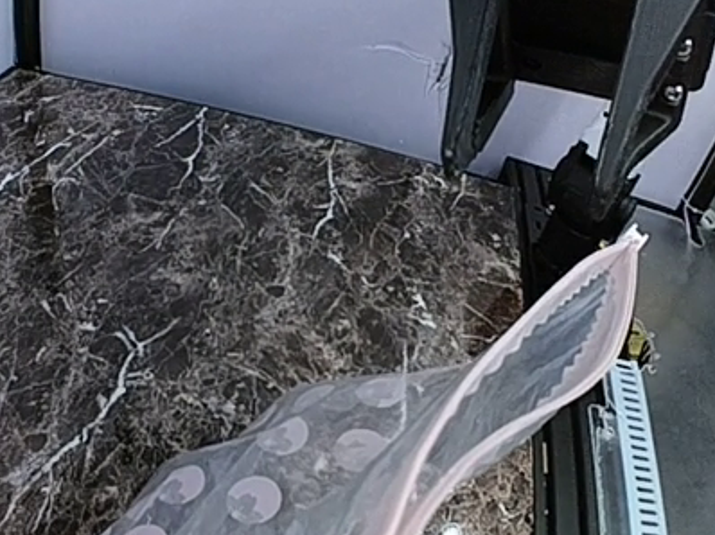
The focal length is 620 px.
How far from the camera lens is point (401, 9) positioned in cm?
72.2

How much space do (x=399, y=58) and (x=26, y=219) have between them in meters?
0.492

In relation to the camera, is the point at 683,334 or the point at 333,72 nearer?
the point at 683,334

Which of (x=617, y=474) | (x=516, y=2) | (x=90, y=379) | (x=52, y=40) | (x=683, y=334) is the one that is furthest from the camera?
(x=52, y=40)

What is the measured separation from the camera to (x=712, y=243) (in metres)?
0.807

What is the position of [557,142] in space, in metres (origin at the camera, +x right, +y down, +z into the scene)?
(0.281, -0.172, 0.819)

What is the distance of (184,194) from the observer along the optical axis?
61.9 cm

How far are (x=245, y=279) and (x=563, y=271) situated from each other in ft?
1.087

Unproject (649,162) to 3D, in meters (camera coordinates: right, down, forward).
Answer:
(0.419, -0.147, 0.808)

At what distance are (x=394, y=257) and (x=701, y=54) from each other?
0.445 meters

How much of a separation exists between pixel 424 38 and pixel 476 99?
0.612 metres

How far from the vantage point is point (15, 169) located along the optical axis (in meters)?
0.588

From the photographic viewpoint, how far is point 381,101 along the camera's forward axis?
0.804 metres

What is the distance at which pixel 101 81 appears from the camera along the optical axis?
2.737 ft

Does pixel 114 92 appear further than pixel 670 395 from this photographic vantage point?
Yes

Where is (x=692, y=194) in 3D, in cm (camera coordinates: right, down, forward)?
(49.5, -10.4, 81.5)

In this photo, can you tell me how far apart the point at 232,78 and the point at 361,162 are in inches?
9.08

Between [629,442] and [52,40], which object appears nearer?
[629,442]

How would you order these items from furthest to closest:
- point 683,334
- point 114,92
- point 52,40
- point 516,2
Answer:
point 52,40 → point 114,92 → point 683,334 → point 516,2

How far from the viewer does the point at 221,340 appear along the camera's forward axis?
49.3 cm

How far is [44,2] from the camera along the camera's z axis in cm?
76.0

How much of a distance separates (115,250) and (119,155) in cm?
16.1

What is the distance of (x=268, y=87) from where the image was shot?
0.810 m
